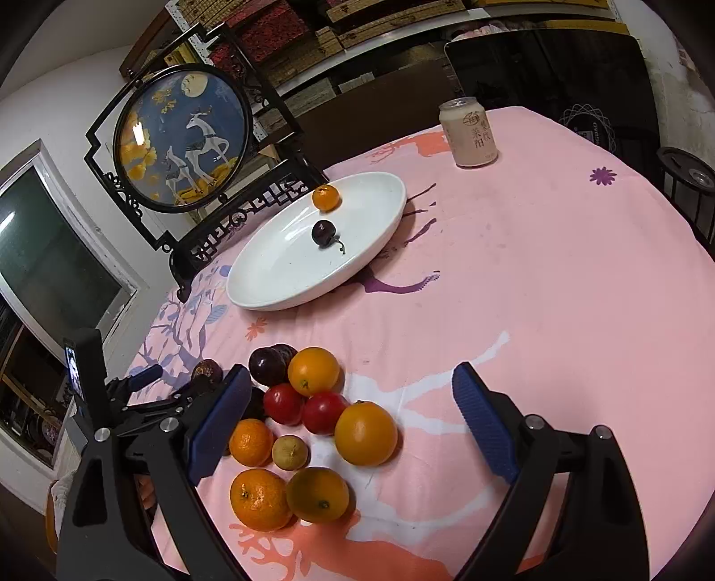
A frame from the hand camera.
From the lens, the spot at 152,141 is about 14.2 inches away.
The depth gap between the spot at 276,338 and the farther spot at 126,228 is 29.8 inches.
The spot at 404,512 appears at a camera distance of 4.3 inches.
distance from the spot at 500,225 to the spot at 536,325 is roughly 4.4 inches
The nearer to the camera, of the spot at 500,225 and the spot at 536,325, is the spot at 536,325.
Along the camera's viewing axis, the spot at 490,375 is 5.6 inches out.
